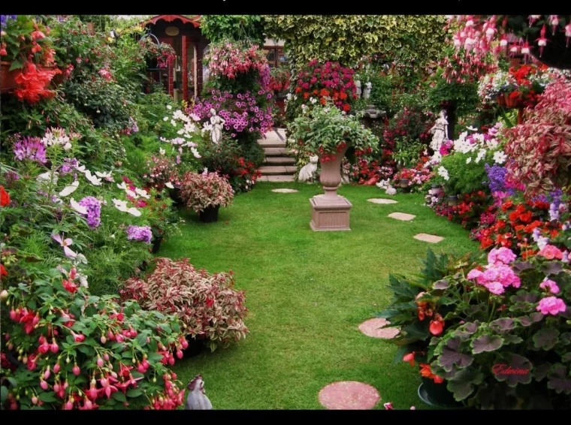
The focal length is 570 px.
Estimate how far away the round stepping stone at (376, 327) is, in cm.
423.8
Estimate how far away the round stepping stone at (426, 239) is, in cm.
671.1
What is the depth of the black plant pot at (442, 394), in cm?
313.3
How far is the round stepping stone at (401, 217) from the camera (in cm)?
777.7
